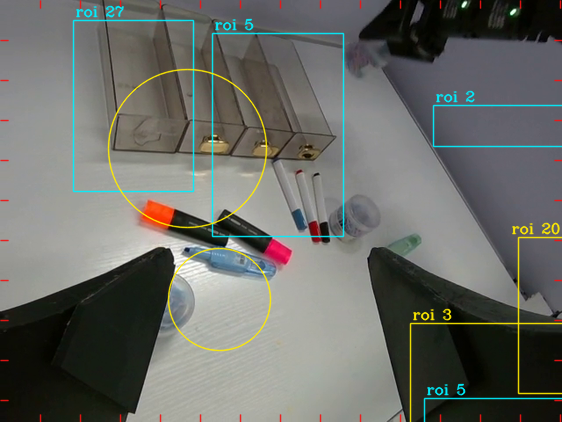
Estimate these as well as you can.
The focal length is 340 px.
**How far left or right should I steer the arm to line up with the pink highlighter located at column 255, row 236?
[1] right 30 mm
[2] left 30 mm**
[2] left 30 mm

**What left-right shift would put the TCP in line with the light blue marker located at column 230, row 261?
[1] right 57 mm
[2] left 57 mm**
[2] left 57 mm

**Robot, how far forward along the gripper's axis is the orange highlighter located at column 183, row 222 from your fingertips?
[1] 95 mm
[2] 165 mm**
[2] 165 mm

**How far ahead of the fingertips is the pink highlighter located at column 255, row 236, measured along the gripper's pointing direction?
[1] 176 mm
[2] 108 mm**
[1] 176 mm

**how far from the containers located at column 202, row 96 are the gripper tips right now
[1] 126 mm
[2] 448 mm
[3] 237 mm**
[2] 448 mm

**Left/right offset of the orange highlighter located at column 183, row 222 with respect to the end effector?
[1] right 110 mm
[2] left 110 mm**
[2] left 110 mm

